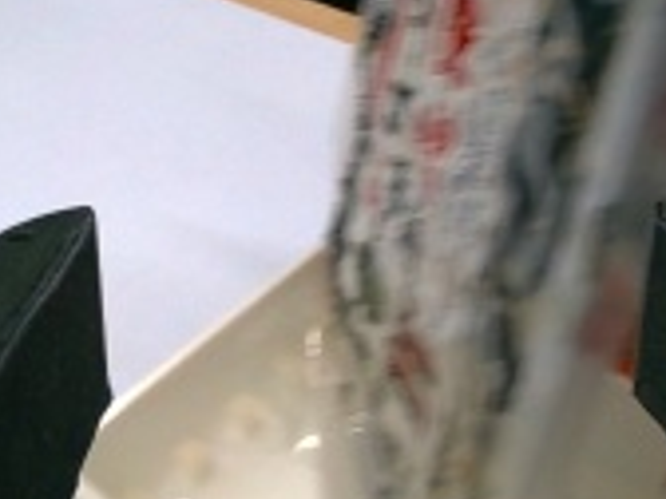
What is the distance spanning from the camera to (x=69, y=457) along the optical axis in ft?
0.281

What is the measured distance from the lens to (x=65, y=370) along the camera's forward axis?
0.084 m

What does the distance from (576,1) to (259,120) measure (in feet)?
1.097

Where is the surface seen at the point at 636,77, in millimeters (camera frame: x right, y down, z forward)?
(49, -28, 140)

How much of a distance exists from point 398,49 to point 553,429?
0.331ft

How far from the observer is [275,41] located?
1.807 feet

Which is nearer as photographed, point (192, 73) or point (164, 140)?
point (164, 140)

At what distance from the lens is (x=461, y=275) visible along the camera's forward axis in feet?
0.616

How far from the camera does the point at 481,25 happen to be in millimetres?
179

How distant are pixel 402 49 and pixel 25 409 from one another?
0.532ft

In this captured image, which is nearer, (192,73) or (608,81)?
(608,81)

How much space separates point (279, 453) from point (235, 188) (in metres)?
0.162

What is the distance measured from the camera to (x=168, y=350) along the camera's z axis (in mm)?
339

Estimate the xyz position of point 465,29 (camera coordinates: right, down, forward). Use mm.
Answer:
(29, -48, 186)

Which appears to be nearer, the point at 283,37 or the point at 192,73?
the point at 192,73

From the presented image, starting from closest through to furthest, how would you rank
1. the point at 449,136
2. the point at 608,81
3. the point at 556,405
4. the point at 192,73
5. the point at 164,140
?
the point at 608,81
the point at 556,405
the point at 449,136
the point at 164,140
the point at 192,73

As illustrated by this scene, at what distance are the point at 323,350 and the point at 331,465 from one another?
0.136 ft

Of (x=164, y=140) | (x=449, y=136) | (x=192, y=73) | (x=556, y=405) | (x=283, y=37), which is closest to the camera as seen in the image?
(x=556, y=405)

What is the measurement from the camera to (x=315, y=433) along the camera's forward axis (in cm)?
30.9

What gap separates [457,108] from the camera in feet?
0.620

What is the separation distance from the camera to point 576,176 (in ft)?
0.500

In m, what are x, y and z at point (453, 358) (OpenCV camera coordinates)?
(0.026, 0.024, 0.192)

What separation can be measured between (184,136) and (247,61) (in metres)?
0.093
